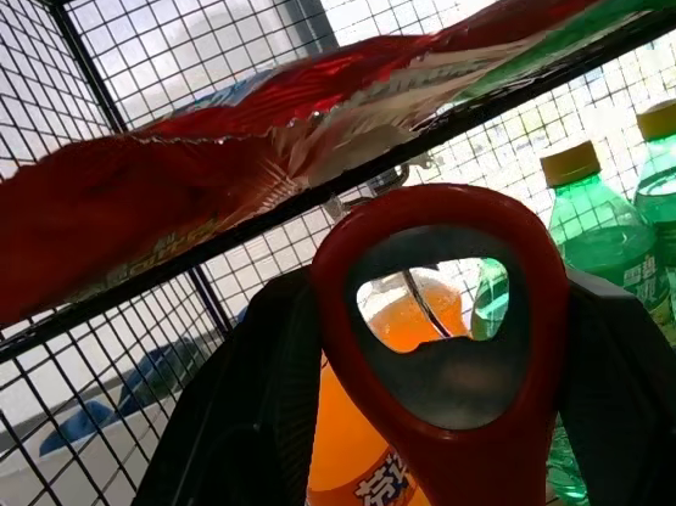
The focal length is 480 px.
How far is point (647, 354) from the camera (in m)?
0.07
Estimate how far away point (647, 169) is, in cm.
28.0
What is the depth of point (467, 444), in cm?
8.6
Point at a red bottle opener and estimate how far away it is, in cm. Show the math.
Position in the image: (464, 408)
Endpoints: (330, 360), (562, 360)
Size in pixels = 562 - 330 = 232 px
True size: about 4.0 cm
Distance = focal length * true size / size in pixels = 480 * 4.0 / 232 = 8.3 cm
